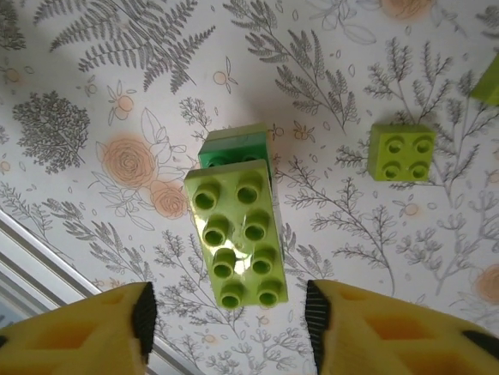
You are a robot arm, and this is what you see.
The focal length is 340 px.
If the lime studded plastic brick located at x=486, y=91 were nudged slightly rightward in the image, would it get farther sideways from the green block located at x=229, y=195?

yes

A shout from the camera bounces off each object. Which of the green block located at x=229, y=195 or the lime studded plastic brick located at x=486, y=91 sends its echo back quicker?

the green block

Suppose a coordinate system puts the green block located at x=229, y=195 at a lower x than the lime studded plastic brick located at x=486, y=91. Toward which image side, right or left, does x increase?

right

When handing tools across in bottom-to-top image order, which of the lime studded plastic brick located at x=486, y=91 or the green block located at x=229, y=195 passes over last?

the lime studded plastic brick

